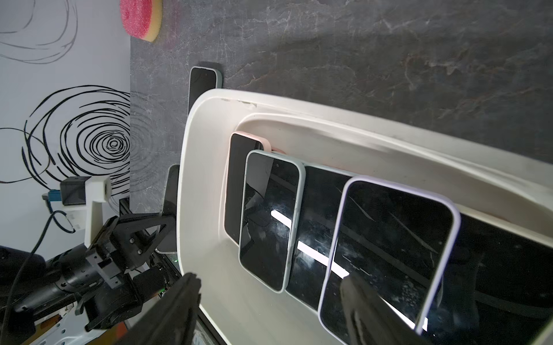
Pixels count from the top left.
forward gripper travel left to the phone at [275, 173]: 11.9 centimeters
the phone at [275, 173] offset left or right of the gripper: right 0.3 centimeters
